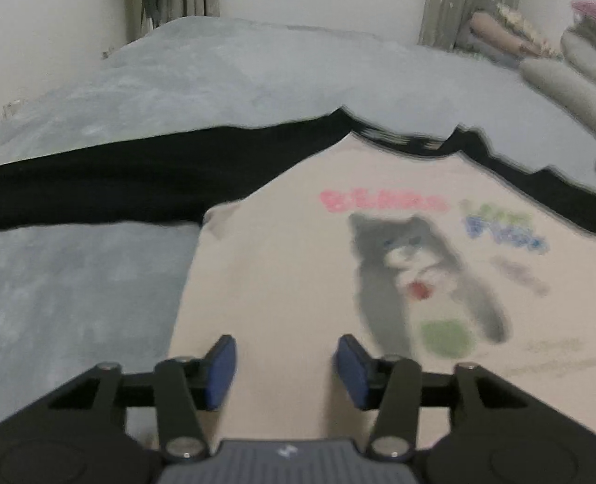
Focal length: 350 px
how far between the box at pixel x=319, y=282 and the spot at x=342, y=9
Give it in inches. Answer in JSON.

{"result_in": null}

Is a beige long-sleeved shirt in the frame? Answer in JSON.

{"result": true}

Find the grey bed cover and give the pixel. Answer in JSON.

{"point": [46, 295]}

